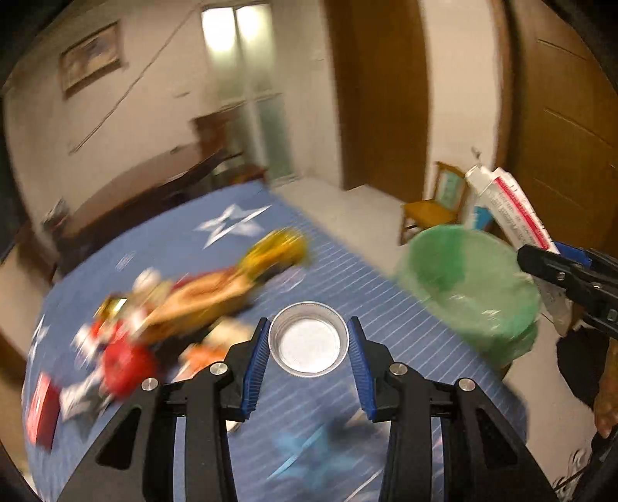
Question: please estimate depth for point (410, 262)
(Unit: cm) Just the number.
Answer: 32.5

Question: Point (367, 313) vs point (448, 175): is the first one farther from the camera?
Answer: no

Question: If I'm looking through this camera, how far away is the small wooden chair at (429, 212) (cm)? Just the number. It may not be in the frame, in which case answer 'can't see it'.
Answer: 116.9

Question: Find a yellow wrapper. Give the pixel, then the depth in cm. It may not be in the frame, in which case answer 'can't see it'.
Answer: (278, 251), 31.9 cm

